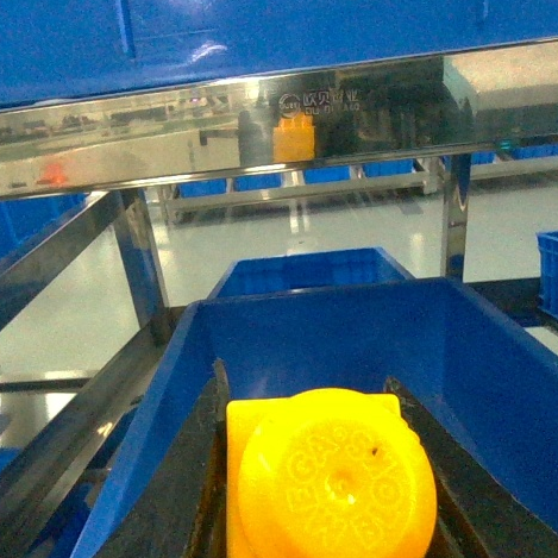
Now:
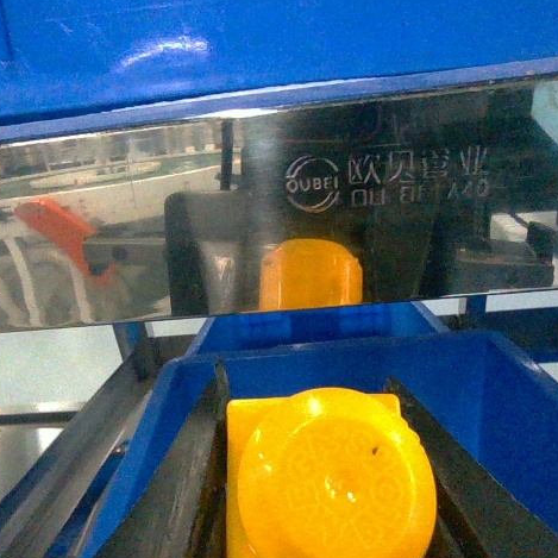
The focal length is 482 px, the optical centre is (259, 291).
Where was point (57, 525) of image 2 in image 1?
[91, 451]
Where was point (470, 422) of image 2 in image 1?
[436, 357]
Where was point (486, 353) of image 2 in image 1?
[447, 298]
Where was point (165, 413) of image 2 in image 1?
[185, 340]
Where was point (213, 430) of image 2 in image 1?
on the gripper
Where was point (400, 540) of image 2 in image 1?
on the gripper
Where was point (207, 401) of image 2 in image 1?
on the gripper
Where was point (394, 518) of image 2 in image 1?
on the gripper
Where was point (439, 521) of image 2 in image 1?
on the gripper
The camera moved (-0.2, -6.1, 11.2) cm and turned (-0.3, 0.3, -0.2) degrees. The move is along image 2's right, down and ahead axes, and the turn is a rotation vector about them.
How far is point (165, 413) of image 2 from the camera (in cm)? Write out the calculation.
In image 1: (185, 340)
Lens distortion: small
Without the rotation = (185, 340) rotated by (0.3, -0.3, 0.2) degrees = (182, 337)
Disparity in y = 337 - 413 = -76 px
Pixels from centre = 337 - 291 = 46 px
Depth = (focal length * move down - pixels from centre * move ahead) / disparity = (482 * (-6.1) - 46 * 11.2) / (-76) = (-2940.2 - 515.2) / (-76) = -3455.4 / (-76) = 45.5 cm
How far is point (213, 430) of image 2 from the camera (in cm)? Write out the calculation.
In image 1: it moves with the camera, so can't triangulate
Estimated depth: about 7.4 cm
